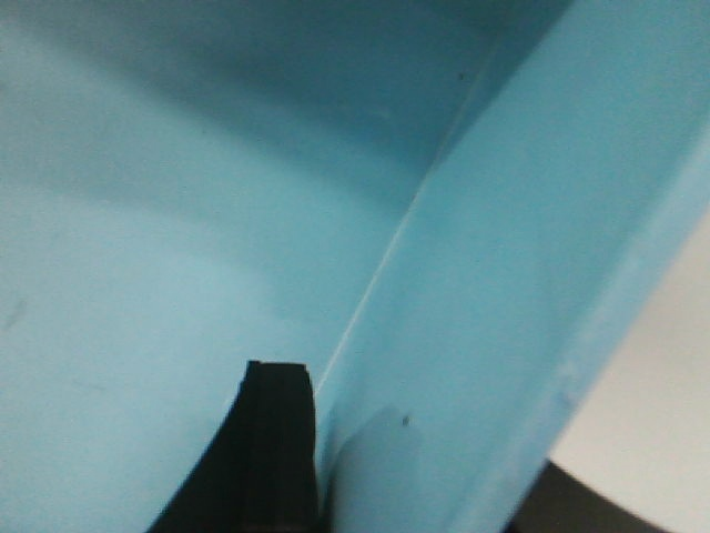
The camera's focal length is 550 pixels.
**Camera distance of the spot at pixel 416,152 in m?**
0.161

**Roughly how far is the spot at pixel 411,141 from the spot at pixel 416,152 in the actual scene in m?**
0.004

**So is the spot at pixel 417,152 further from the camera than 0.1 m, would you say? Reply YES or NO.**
YES

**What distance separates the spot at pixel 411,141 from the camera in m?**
0.160

